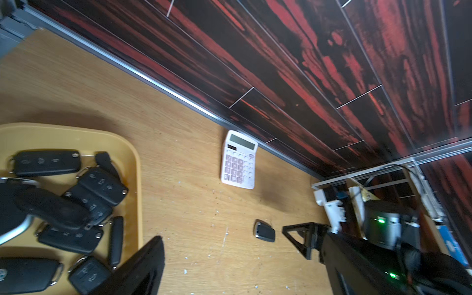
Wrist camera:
Query: Report x, y, z in centimetres for the black car key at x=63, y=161, relative to the camera, with axes x forward, y right, z down.
Result: (25.5, -27.6, 1.7)
Query: quick one: x, y, z of the white calculator from the camera in centimetres? axes x forward, y right, z down.
Result: (51.1, -0.5, -0.7)
